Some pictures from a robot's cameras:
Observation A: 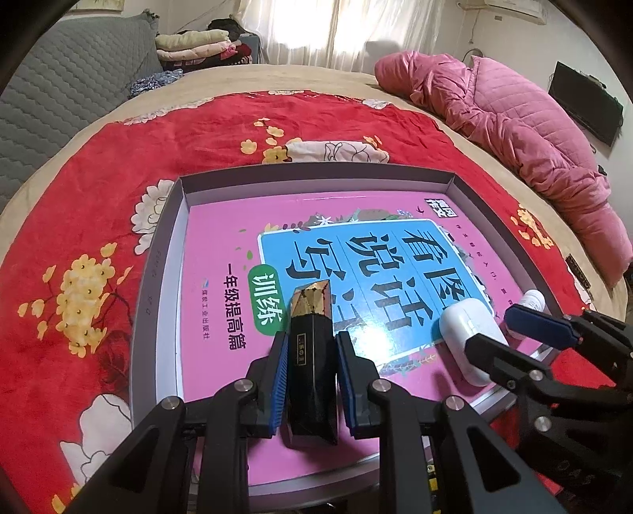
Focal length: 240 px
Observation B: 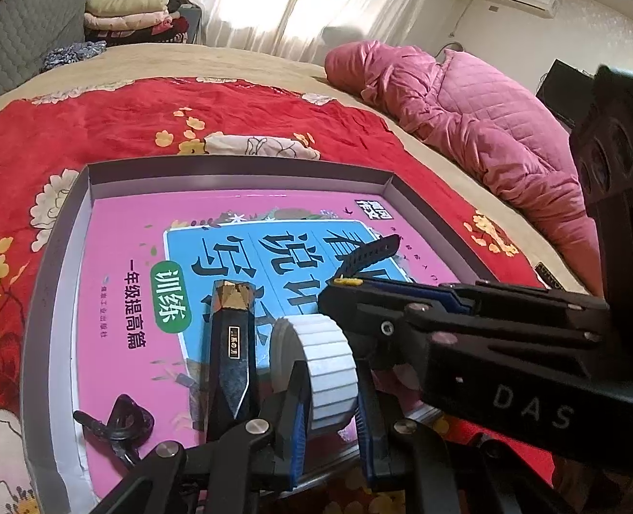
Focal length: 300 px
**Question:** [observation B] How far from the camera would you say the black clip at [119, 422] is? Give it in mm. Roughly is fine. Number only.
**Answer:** 79

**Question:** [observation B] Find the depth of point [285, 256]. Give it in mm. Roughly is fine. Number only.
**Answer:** 197

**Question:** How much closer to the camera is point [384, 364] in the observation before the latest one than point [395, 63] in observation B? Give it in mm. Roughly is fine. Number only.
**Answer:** 657

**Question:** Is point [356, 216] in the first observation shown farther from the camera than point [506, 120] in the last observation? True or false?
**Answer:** False.

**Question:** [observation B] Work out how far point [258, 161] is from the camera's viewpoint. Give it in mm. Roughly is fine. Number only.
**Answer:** 244

